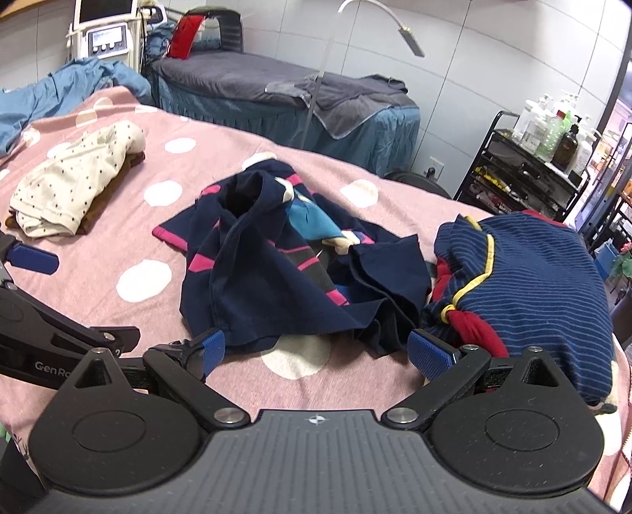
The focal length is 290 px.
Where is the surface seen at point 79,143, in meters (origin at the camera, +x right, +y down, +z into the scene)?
(-0.492, -0.238, 0.421)

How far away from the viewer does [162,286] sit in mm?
309

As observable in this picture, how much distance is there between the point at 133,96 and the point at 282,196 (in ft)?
2.918

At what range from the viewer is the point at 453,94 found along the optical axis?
111.8 cm

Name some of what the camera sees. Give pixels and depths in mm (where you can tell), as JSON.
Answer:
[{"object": "folded cream dotted garment", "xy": [75, 182], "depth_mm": 337}, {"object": "pink spotted bedsheet", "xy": [118, 237], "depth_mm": 352}, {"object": "screen", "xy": [103, 35]}, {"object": "lamp pole", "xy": [316, 79], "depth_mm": 925}]

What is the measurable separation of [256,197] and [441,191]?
43.14 inches

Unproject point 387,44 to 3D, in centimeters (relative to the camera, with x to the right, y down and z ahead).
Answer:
(34.9, -109.5, 118.7)

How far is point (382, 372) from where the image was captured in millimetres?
262

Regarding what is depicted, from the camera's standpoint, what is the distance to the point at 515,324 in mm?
168

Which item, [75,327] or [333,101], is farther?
[333,101]

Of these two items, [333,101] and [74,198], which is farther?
[333,101]

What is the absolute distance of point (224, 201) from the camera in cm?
28.4

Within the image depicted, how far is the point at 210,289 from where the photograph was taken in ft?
0.806

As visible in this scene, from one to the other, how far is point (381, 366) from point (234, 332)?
14.1 centimetres

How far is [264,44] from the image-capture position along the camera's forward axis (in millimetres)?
1652

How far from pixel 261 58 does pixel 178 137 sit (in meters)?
1.426

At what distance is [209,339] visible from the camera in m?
0.115

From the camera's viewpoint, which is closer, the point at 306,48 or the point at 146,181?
the point at 146,181
